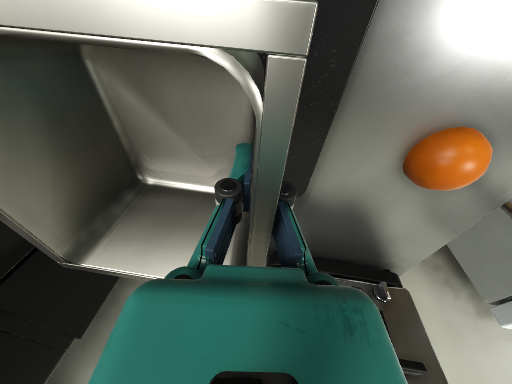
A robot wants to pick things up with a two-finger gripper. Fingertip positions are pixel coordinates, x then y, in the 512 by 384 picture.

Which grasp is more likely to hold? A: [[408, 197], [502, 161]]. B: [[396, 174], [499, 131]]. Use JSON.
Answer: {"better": "B", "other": "slips"}

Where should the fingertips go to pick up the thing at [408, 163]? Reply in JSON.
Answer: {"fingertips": [[400, 183], [496, 126]]}

